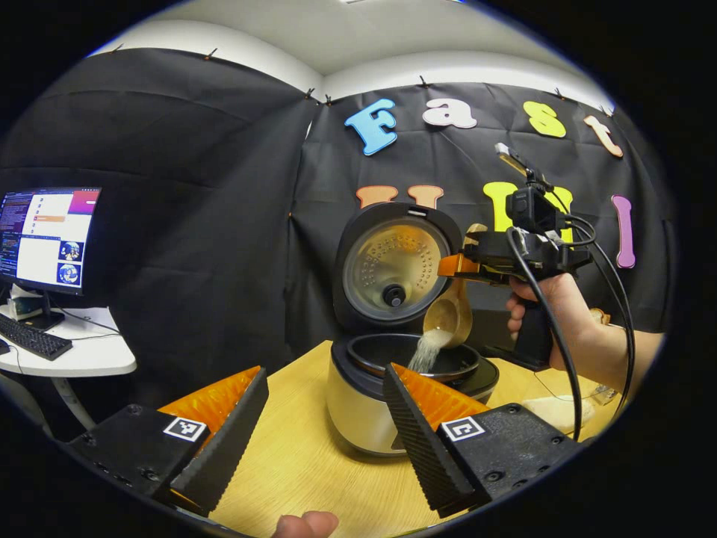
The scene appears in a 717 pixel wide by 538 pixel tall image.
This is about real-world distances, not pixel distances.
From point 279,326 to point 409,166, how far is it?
0.890m

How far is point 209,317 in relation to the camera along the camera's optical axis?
0.696 m

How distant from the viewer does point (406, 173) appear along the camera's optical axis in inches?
32.94

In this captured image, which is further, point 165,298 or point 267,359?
point 267,359

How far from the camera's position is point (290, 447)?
9.10 inches

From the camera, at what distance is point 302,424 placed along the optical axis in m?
0.294

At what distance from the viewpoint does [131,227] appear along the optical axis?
1.559 ft

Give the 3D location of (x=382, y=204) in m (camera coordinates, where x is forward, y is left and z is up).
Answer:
(0.327, -0.035, 0.104)

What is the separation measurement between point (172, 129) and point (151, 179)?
230 millimetres

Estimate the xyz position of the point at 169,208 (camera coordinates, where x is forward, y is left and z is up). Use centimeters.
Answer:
(57.9, 61.7, 23.7)

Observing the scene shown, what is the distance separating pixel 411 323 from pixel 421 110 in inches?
40.06

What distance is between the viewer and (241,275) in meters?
0.785

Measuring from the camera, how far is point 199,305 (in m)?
0.669

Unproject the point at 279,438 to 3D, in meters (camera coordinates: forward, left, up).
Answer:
(0.249, 0.106, -0.283)

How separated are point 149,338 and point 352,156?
1147 millimetres

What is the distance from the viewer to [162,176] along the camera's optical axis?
52.7 centimetres

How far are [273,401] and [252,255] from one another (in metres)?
0.621

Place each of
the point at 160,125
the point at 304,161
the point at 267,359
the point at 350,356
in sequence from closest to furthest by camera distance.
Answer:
the point at 350,356 < the point at 160,125 < the point at 267,359 < the point at 304,161

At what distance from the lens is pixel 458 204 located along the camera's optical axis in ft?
2.419

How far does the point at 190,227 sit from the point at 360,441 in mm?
822

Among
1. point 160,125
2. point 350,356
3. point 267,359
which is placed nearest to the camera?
point 350,356

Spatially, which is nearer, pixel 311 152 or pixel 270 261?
pixel 270 261

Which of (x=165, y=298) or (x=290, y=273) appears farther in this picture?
(x=290, y=273)
